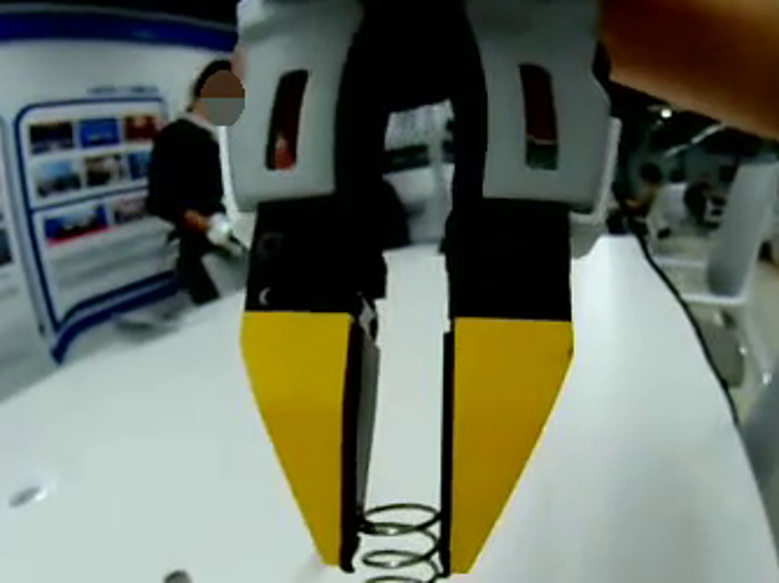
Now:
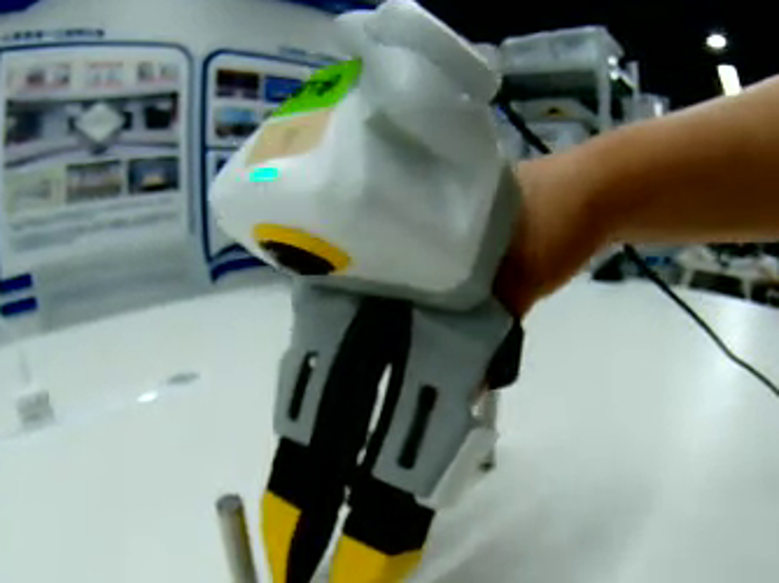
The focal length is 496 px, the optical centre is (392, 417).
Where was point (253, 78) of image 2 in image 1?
[65, 127]
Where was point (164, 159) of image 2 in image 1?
out of view
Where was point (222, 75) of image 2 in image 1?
[35, 131]
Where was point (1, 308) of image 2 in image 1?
out of view
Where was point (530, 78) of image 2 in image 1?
hidden
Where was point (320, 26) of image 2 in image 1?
[128, 57]
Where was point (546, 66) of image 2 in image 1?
hidden
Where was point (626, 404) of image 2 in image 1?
hidden
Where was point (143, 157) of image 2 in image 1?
out of view
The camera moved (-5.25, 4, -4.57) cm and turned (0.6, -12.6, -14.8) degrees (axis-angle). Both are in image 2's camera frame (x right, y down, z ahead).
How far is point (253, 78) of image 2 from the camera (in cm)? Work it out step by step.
Same point in image 1: (65, 127)
Lens distortion: too large to triangulate
Depth by eye ≈ 199.9 cm
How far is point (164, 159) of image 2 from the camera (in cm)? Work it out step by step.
Same point in image 1: out of view, so can't triangulate
Depth by eye ≈ 184.5 cm
